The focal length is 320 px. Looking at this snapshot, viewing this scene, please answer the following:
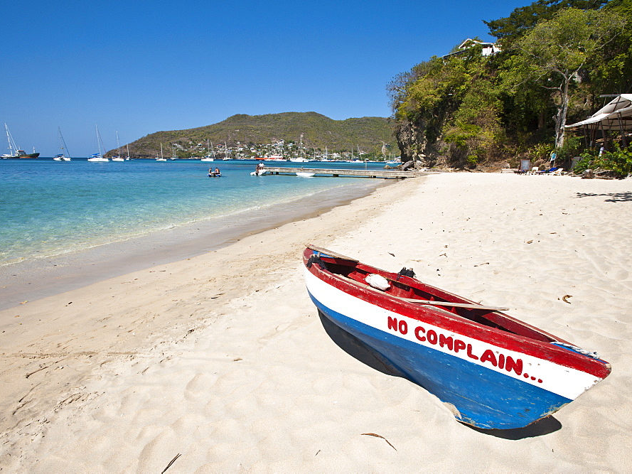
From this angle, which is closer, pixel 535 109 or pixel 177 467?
pixel 177 467

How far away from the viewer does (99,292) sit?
5.86 metres

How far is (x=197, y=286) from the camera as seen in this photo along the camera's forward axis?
572 cm

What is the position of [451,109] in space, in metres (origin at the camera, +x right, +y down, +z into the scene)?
(17.11, -16.04, 39.74)

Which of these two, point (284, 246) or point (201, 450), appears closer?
point (201, 450)

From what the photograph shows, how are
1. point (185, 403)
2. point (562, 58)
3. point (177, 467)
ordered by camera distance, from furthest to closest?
1. point (562, 58)
2. point (185, 403)
3. point (177, 467)

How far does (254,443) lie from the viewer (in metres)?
2.36

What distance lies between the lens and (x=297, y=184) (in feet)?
114

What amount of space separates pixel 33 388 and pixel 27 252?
7.40 m

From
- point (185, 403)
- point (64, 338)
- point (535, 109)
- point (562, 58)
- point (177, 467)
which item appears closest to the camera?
point (177, 467)

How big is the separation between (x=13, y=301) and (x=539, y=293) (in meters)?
8.22

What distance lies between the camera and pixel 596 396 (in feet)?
8.32

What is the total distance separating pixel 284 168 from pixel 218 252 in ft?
149

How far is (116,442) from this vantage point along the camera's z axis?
2.49 metres

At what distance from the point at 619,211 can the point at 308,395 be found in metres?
9.35

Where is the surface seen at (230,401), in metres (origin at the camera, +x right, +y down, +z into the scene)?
(-0.72, 1.41, 2.77)

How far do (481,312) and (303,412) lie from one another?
5.61 ft

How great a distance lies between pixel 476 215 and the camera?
29.5ft

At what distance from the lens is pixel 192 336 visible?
387 cm

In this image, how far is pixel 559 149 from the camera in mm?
23733

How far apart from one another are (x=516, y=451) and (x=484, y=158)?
3675 cm

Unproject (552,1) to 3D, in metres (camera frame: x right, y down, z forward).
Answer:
(30.94, -30.77, 40.71)

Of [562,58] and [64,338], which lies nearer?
[64,338]
